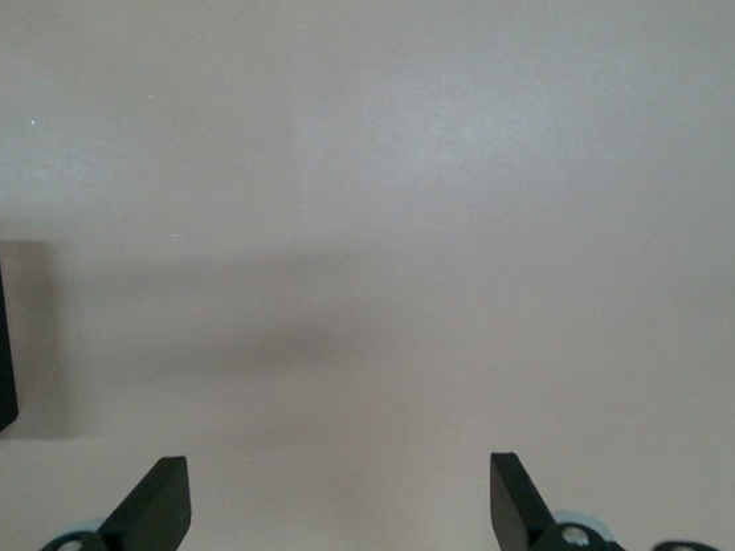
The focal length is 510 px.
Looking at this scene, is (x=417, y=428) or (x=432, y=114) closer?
(x=432, y=114)

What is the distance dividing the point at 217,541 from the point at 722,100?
804 millimetres

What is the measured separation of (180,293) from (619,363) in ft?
1.747

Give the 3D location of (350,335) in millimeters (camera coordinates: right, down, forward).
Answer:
(-20, 72, 613)

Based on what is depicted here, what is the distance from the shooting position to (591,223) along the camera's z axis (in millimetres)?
586

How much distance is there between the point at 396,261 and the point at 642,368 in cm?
32.7

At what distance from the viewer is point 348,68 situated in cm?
56.4

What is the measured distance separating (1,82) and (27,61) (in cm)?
3.8

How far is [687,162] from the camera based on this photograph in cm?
57.1

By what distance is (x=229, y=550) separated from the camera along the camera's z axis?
662mm

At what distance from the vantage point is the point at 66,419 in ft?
2.099

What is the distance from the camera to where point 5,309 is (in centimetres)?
61.7

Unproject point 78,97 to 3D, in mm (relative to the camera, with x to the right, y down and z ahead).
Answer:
(-324, -200, 575)

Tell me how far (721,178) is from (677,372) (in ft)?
0.767

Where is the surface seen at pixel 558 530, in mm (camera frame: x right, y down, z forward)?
(40, 54, 107)

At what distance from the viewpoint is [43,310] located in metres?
0.617

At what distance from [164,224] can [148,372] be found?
0.602 ft

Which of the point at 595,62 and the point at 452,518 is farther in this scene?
the point at 452,518

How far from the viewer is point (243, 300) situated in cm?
60.9

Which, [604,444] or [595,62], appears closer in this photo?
[595,62]

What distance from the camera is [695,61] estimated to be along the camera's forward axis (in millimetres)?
553
